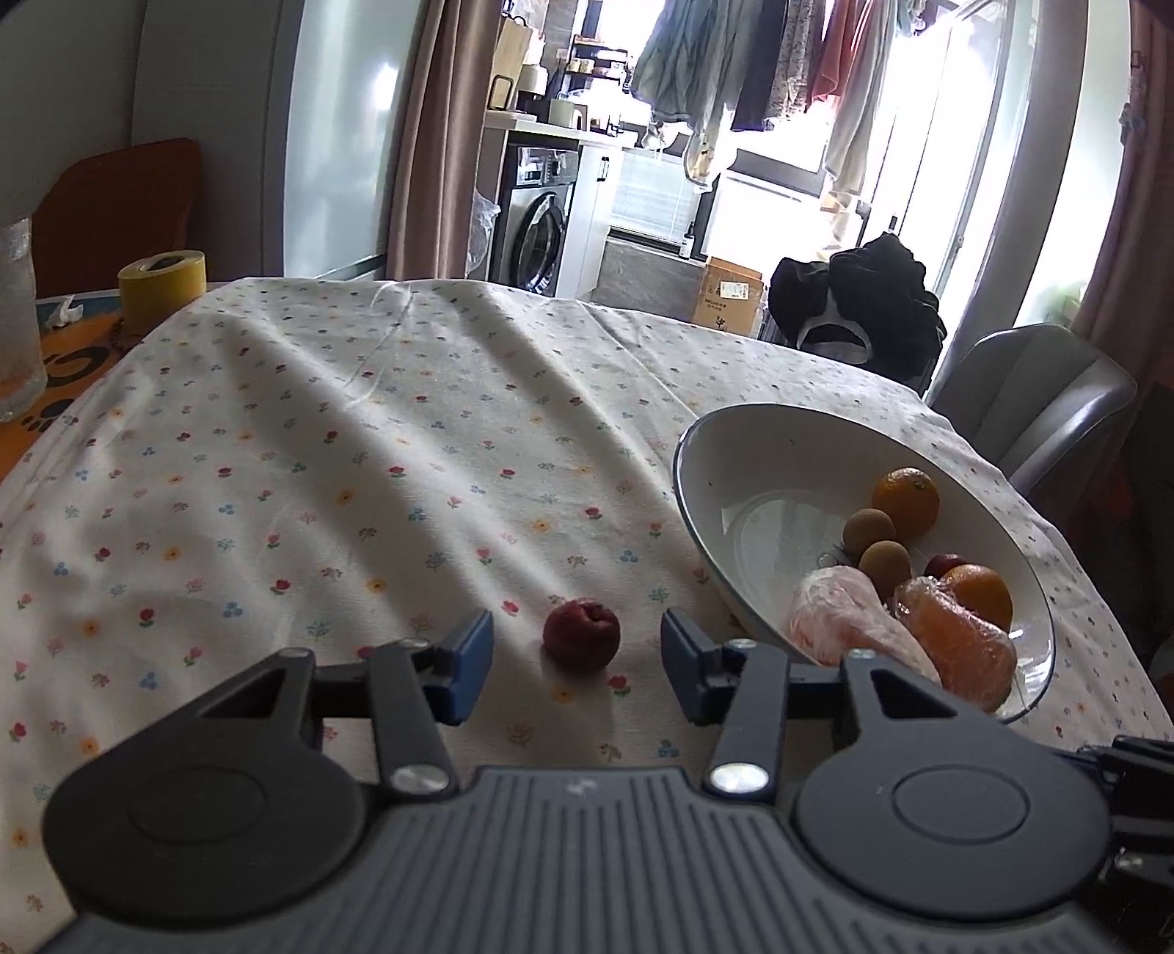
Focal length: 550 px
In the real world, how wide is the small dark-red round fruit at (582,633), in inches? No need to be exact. 1 in
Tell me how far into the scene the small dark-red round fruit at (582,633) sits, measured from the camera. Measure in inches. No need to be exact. 7 in
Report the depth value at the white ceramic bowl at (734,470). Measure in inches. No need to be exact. 10 in
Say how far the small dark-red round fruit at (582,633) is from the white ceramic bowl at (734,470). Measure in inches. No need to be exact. 5 in
